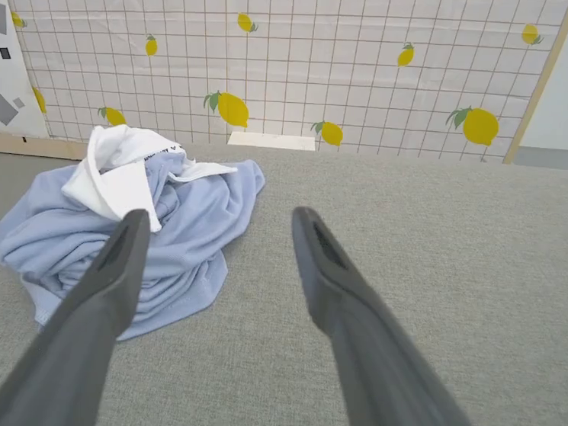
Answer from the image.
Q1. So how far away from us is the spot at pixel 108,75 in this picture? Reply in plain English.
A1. From the viewpoint of this photo, the spot at pixel 108,75 is 90.2 centimeters away.

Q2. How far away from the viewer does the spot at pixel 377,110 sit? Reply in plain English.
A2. The spot at pixel 377,110 appears at a camera distance of 95.3 centimeters.

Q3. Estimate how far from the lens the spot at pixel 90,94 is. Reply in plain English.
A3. Looking through the camera, the spot at pixel 90,94 is about 93.5 centimeters away.

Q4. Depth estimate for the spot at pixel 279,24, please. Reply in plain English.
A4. The spot at pixel 279,24 lies at roughly 83.1 centimeters from the camera.

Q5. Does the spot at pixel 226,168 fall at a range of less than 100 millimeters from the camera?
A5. No.

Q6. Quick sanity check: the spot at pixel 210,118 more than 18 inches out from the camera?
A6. Yes.

